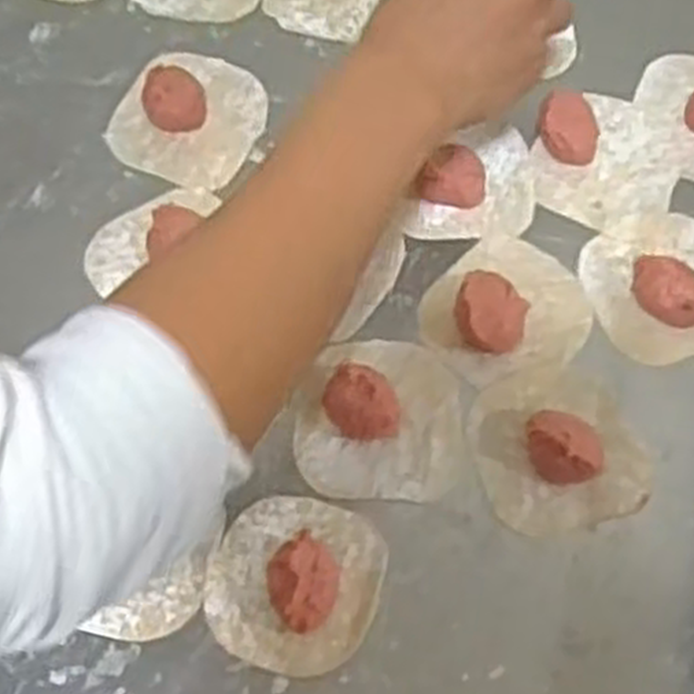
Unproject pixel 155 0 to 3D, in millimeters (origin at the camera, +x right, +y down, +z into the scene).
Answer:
(-109, -198, 629)

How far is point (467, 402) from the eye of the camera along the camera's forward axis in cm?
51.3

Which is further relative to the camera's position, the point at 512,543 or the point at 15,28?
the point at 15,28

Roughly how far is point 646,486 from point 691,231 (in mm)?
143

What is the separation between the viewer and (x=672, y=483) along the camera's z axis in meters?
0.497

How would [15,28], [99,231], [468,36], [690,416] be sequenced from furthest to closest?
[15,28]
[99,231]
[690,416]
[468,36]

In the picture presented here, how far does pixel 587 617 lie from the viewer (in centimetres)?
47.1

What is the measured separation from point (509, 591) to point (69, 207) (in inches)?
11.96

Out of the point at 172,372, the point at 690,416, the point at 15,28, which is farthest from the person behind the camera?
the point at 15,28

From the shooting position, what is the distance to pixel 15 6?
636 millimetres

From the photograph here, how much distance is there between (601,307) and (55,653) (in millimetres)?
304

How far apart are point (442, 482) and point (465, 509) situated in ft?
0.056

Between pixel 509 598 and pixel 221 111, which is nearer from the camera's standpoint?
pixel 509 598

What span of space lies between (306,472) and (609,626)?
0.155 meters

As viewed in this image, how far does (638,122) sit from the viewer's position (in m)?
0.576

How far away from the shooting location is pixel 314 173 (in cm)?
39.6

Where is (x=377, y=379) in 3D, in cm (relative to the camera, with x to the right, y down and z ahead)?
(1.4, 1.5, 49.6)

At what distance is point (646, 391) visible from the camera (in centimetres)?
51.8

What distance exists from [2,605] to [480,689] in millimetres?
236

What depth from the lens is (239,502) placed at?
0.500 m

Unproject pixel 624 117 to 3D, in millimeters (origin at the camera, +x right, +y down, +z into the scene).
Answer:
(151, -125, 579)

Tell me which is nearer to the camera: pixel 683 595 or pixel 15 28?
pixel 683 595

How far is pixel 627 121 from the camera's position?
57.7 centimetres
